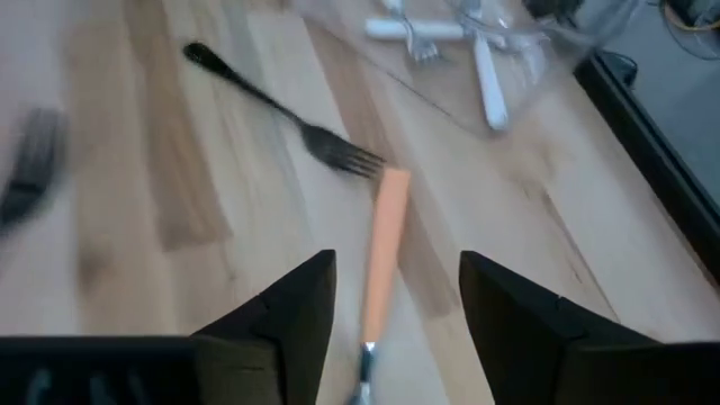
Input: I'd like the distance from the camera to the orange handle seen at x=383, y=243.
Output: roughly 23.5 cm
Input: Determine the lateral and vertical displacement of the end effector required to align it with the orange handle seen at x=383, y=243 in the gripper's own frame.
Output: right: 0.1 cm / down: 5.1 cm
